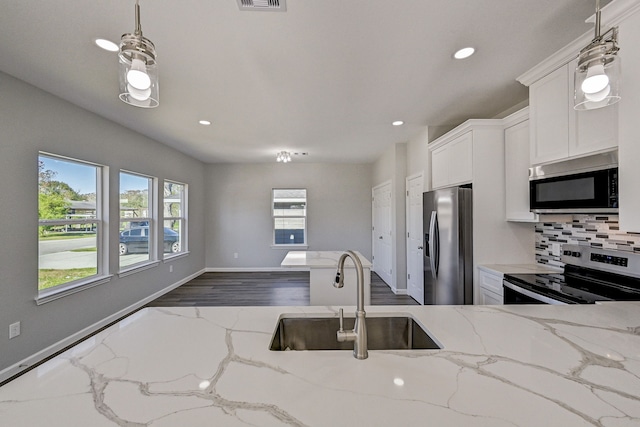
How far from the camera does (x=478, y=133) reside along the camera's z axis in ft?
8.85

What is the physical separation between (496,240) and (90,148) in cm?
458

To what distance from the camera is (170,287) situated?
477cm

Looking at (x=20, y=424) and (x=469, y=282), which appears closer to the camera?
(x=20, y=424)

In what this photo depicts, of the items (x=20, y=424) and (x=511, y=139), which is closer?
(x=20, y=424)

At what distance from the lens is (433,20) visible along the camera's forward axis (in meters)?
1.65

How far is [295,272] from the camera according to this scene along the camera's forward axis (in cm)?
604

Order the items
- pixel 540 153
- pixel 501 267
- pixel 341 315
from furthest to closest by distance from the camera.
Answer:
pixel 501 267 > pixel 540 153 > pixel 341 315

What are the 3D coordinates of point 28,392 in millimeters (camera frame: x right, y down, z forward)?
(-774, 475, 708)

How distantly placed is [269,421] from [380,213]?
16.7 ft

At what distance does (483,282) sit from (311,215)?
4173 millimetres

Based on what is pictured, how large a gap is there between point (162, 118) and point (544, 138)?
3941 millimetres

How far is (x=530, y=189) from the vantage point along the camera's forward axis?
221 centimetres

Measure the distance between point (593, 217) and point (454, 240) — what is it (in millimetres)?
1030

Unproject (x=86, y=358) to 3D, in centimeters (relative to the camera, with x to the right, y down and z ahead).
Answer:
(-77, 48, 88)

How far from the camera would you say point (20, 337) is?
2332 millimetres

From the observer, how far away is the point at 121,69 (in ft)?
3.54

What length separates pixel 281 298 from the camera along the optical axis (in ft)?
14.2

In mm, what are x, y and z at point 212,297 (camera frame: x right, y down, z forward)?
(-1770, 1383, 4387)

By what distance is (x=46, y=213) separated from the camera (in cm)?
265

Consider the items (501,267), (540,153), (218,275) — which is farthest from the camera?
(218,275)

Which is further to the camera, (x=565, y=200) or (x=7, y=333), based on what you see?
(x=7, y=333)

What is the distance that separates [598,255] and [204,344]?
2647 mm
